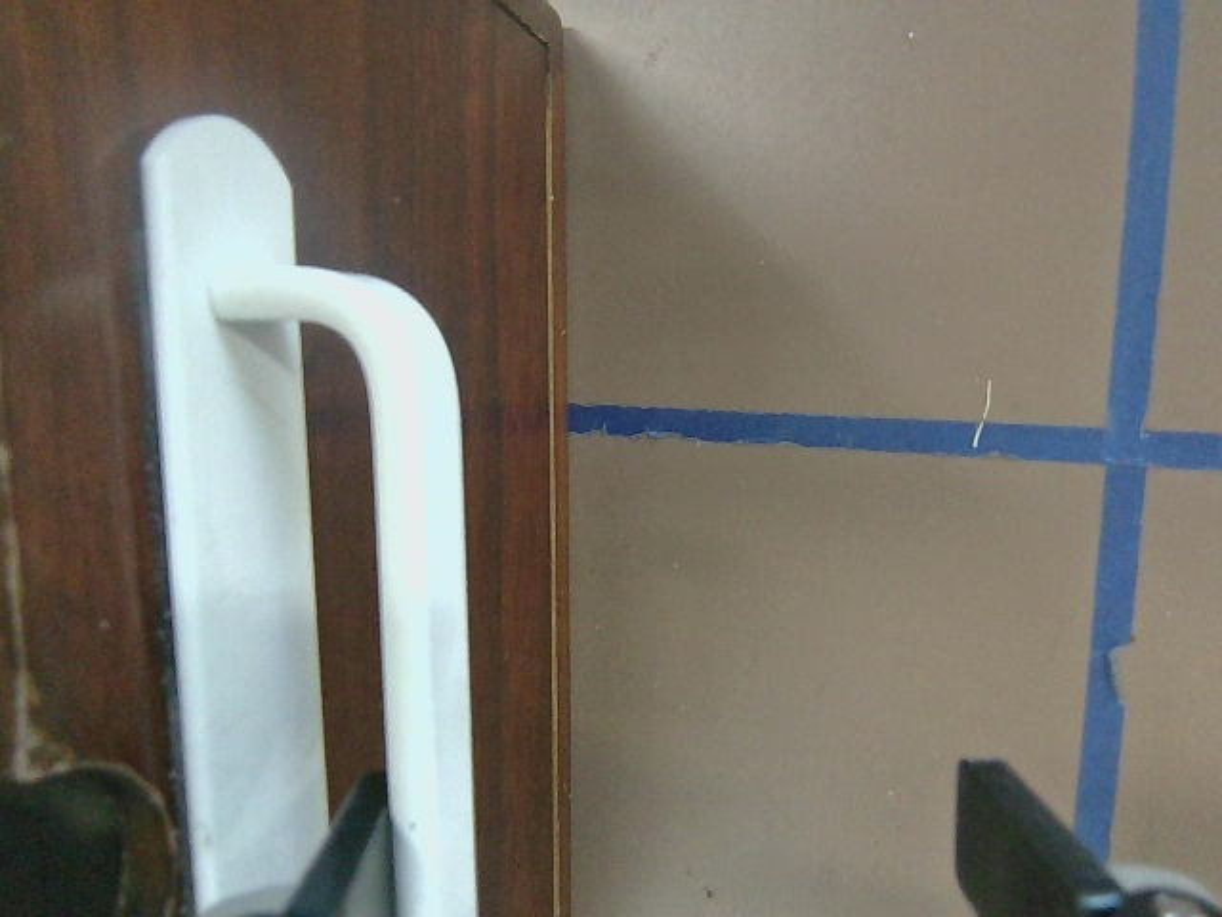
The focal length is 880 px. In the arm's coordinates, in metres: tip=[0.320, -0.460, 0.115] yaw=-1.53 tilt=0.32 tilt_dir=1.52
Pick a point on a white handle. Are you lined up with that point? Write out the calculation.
White handle: at (411, 574)
Going straight down, the gripper lands at: (774, 624)
Gap right in the picture ≈ -0.026 m
Gap up in the picture ≈ 0.046 m
Picture right, in the arm's axes = (cos(yaw), sin(yaw)) = (cos(-1.53), sin(-1.53)) = (0.041, -0.999)
Picture up, in the arm's axes = (-sin(yaw), cos(yaw)) = (0.999, 0.041)
Move = gap right × picture right + gap up × picture up = -0.026 × (0.041, -0.999) + 0.046 × (0.999, 0.041) = (0.045, 0.028) m
New position = tip + move = (0.320, -0.460) + (0.045, 0.028) = (0.365, -0.432) m
Length of the move = √(0.045² + 0.028²) = 0.053 m
Lined up (within 0.02 m)? 0.053 ≥ 0.02, so no
